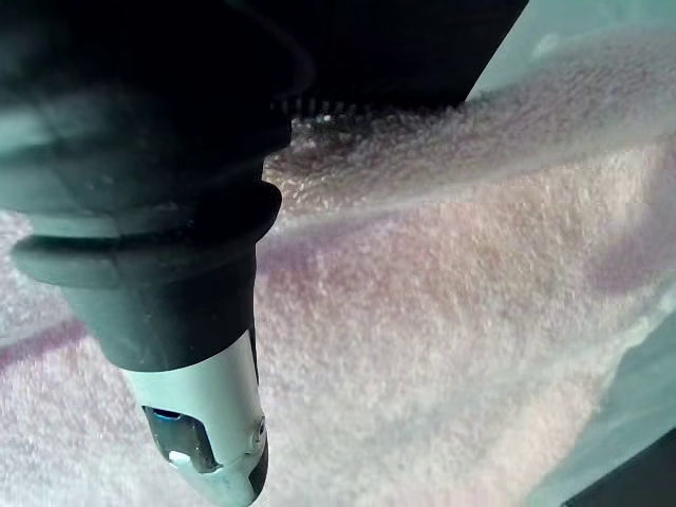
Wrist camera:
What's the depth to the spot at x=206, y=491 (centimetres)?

8.3 centimetres or so.

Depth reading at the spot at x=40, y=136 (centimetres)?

It's about 4.2 centimetres away.

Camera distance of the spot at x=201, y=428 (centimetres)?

7.3 centimetres from the camera.

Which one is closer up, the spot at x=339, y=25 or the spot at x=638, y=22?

The spot at x=339, y=25, I think.

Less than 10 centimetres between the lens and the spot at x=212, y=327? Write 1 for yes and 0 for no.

1

